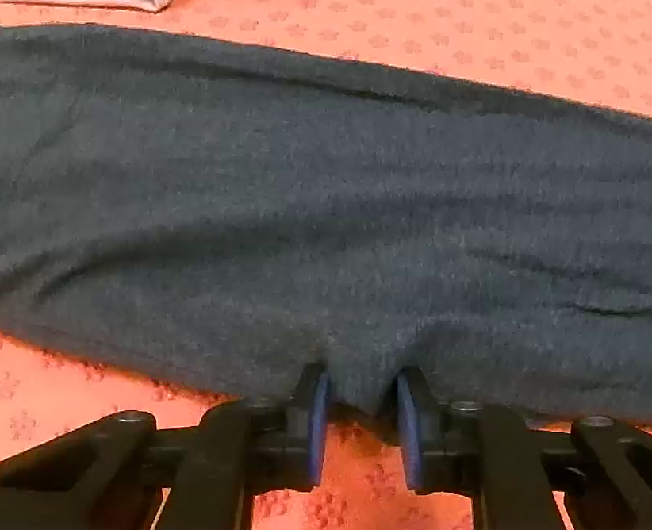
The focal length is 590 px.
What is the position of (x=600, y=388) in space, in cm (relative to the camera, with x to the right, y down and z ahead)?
(8.6, 4.0, 17.2)

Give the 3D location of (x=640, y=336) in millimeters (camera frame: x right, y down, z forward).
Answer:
(109, 26, 186)

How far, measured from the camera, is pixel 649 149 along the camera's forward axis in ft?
0.806

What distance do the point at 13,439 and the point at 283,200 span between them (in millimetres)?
130

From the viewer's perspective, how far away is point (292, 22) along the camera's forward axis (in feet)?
1.002

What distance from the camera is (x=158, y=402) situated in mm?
189

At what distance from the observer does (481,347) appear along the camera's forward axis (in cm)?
17.5

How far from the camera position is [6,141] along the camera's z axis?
0.725 ft

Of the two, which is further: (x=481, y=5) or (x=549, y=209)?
(x=481, y=5)

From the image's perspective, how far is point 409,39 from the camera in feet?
0.984

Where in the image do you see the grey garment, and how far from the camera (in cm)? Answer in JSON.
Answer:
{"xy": [372, 223], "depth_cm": 21.5}

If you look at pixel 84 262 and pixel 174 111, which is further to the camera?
pixel 174 111

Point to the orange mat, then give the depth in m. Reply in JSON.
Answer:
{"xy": [531, 16], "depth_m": 0.321}

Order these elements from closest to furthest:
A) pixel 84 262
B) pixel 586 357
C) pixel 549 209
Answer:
pixel 586 357
pixel 84 262
pixel 549 209

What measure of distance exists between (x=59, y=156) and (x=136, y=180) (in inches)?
1.46

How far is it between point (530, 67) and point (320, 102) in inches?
4.86

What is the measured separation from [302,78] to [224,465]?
20.3 centimetres

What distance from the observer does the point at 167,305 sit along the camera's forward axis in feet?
0.633

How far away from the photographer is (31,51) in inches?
9.83
